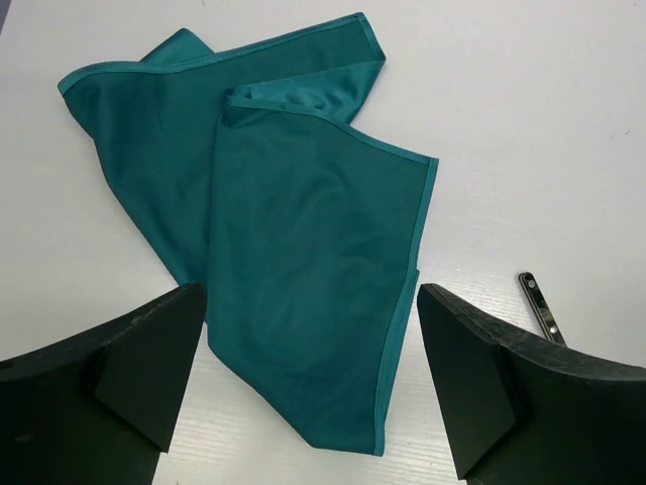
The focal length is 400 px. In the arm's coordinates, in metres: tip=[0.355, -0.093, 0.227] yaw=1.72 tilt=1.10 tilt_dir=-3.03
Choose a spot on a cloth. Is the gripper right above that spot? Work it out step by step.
Cloth: pixel (236, 164)
Spot straight below the gripper: (302, 315)
Offset right in the picture ≈ -0.062 m
Offset up in the picture ≈ 0.138 m
Picture right, in the arm's axes = (cos(yaw), sin(yaw)) = (cos(1.72), sin(1.72)) = (-0.149, 0.989)
Picture up, in the arm's axes = (-sin(yaw), cos(yaw)) = (-0.989, -0.149)
Move = offset right × picture right + offset up × picture up = -0.062 × (-0.149, 0.989) + 0.138 × (-0.989, -0.149) = (-0.127, -0.082) m
New position = tip + move = (0.355, -0.093) + (-0.127, -0.082) = (0.228, -0.175) m
Length of the move = √((-0.127)² + (-0.082)²) = 0.151 m
Lined up (within 0.02 m)? 0.151 ≥ 0.02, so no
